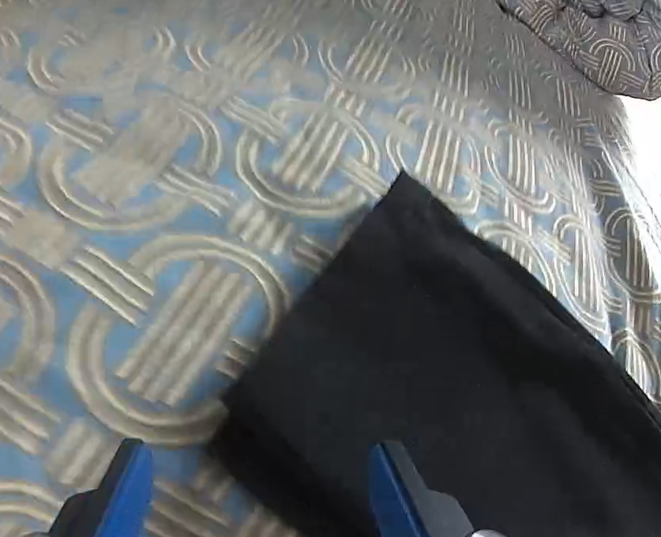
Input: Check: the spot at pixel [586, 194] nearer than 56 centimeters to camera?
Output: yes
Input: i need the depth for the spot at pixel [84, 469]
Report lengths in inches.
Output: 4.9 inches
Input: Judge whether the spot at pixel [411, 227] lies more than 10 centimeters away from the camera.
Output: yes
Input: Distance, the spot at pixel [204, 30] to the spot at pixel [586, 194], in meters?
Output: 0.304 meters
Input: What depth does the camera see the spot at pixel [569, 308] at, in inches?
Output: 10.5 inches
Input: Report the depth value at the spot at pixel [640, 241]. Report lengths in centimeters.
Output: 34.3 centimeters
